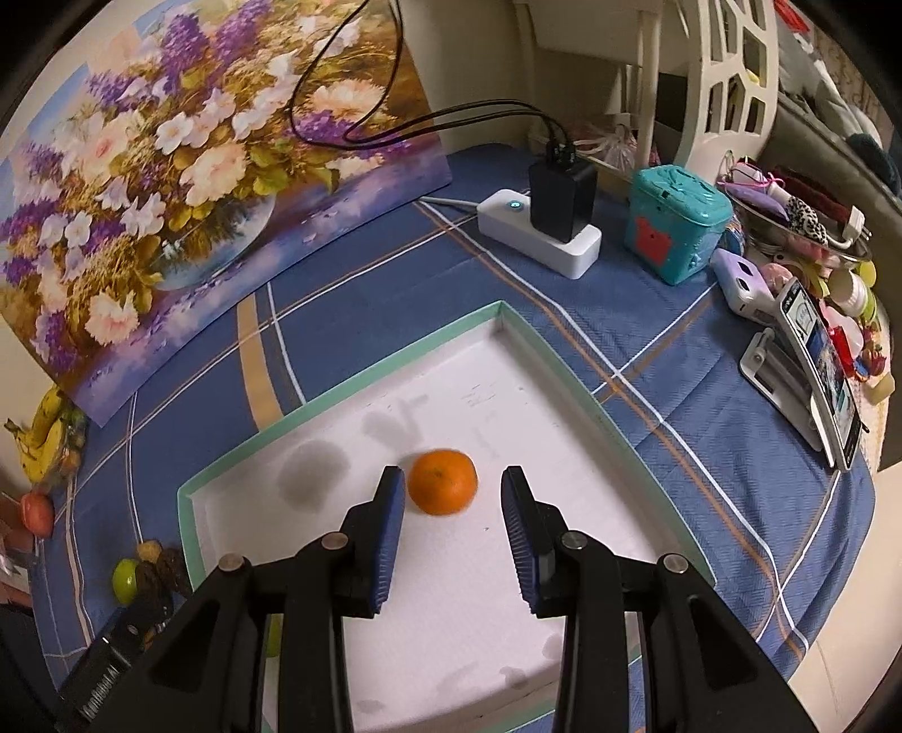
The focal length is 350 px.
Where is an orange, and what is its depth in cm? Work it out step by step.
Position in the image: (443, 477)
Endpoints: (442, 449), (442, 515)
Apparent span = 515 − 449 = 66 px
Real span ≈ 3.6 cm
Distance = focal length × real span / apparent span = 350 × 3.6 / 66 = 19.1 cm
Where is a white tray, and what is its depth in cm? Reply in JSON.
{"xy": [455, 652], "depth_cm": 15.6}
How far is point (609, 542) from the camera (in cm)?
17.3
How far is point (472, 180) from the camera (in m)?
0.38
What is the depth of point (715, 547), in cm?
15.4
